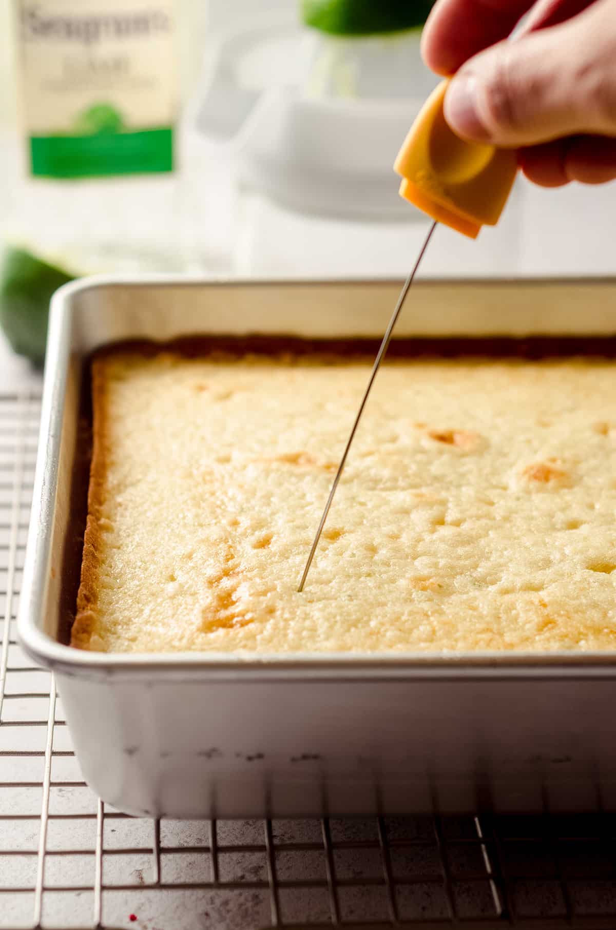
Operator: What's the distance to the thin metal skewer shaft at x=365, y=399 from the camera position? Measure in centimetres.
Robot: About 51.6 centimetres from the camera.
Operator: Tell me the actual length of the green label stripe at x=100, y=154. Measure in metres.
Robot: Best guess, 0.069 metres.
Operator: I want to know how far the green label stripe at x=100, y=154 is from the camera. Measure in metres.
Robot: It's 0.810 metres away.
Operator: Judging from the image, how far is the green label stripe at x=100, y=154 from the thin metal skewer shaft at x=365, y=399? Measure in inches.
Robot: Around 13.6 inches, point to point.
